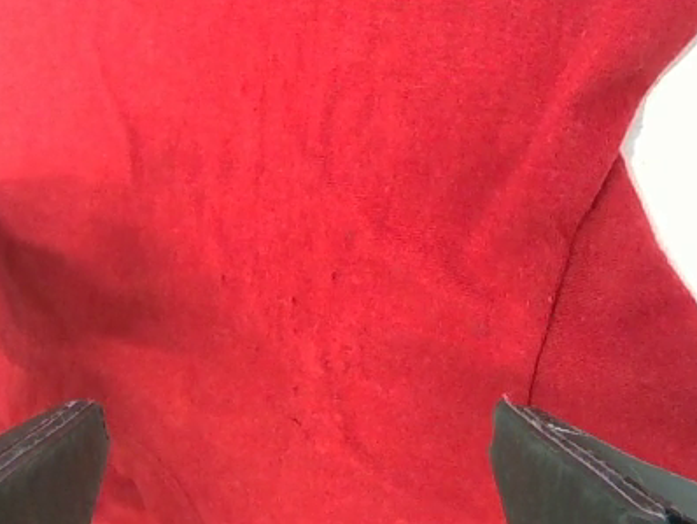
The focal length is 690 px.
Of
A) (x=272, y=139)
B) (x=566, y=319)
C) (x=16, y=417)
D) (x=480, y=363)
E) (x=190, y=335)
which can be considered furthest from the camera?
(x=16, y=417)

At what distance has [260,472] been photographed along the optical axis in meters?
0.294

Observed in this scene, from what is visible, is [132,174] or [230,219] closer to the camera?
[230,219]

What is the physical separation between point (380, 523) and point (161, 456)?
123 mm

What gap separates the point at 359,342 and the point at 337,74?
96 mm

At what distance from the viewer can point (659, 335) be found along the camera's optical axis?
193 millimetres

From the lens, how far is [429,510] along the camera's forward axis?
0.818 ft

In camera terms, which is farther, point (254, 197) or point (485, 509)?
point (254, 197)

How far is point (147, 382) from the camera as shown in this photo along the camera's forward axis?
1.072 ft

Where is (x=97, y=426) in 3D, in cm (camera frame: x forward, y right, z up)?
(14.1, -5.3, -3.5)

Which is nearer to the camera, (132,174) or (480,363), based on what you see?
(480,363)

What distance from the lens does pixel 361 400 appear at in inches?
10.21

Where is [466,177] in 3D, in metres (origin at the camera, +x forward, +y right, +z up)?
(0.224, 0.037, 0.026)

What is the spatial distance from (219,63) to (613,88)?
14.9 cm

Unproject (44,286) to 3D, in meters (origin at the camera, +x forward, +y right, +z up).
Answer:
(0.362, -0.165, -0.013)

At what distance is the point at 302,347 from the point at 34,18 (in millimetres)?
213

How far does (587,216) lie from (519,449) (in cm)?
9.0

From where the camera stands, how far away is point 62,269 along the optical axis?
13.80 inches

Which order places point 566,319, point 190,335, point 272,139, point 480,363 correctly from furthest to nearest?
point 190,335 > point 272,139 > point 480,363 > point 566,319

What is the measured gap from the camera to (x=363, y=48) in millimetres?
238

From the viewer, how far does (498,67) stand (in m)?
0.214

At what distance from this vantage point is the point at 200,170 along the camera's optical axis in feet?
0.940

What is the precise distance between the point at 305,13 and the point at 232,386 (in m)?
0.154
